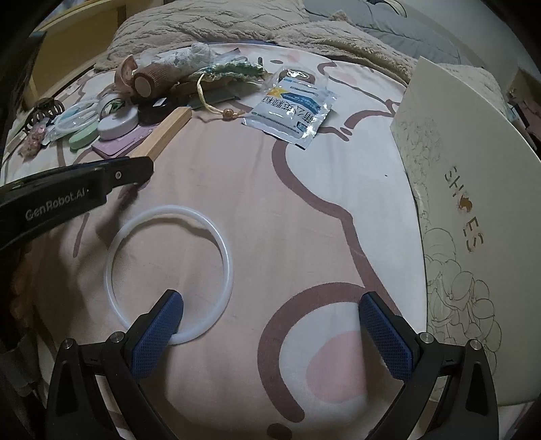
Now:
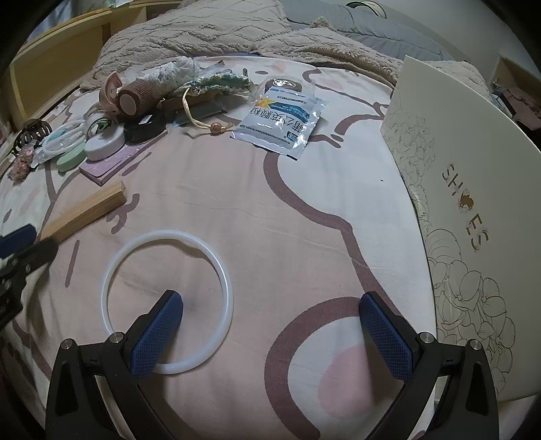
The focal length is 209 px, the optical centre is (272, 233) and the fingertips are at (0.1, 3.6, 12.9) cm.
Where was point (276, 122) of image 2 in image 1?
[287, 111]
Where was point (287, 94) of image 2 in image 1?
[299, 85]
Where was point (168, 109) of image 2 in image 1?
[182, 93]
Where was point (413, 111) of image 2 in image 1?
[423, 111]
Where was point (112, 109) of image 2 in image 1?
[127, 90]
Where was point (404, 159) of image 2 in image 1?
[410, 157]
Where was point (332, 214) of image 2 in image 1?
[334, 203]
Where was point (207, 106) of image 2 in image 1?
[220, 92]
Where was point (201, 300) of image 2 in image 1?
[202, 277]
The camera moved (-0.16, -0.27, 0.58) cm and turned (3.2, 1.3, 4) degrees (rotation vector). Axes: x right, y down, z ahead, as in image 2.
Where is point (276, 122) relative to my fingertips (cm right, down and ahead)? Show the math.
In image 1: (287, 111)
Lens distortion: too large to triangulate
Estimated depth ≈ 17.4 cm
Right of the camera ≈ 0.3 cm
Down from the camera ≈ -10.3 cm
Offset = (right, down, depth) - fingertips = (0.3, -10.3, 17.4) - (0.1, 3.6, 12.9) = (0.2, -13.9, 4.5) cm
Would the fingertips close on that exact spot? no
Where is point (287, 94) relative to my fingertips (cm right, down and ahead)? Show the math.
In image 1: (299, 85)
Lens distortion: too large to triangulate
Estimated depth ≈ 18.8 cm
Right of the camera ≈ 1.6 cm
Down from the camera ≈ -14.9 cm
Offset = (right, down, depth) - fingertips = (1.6, -14.9, 18.8) - (0.1, 3.6, 12.9) = (1.5, -18.5, 5.9) cm
Would the fingertips close on that exact spot? no
